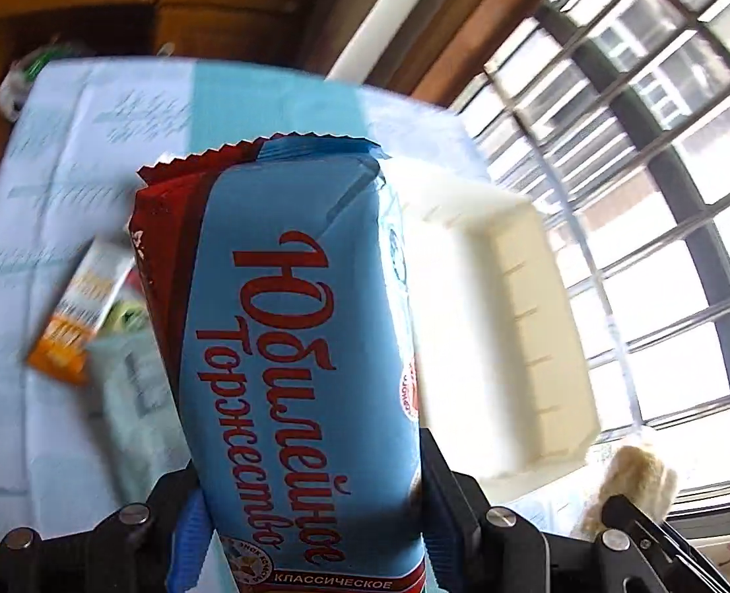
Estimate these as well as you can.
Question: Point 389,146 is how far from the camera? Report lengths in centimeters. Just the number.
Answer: 51.8

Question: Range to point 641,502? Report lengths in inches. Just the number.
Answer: 6.4

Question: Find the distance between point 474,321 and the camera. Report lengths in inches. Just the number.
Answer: 18.1

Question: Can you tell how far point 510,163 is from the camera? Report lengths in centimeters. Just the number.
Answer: 70.4

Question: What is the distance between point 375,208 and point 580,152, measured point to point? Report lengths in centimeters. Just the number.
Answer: 65.7

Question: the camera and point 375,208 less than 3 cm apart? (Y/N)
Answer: N.

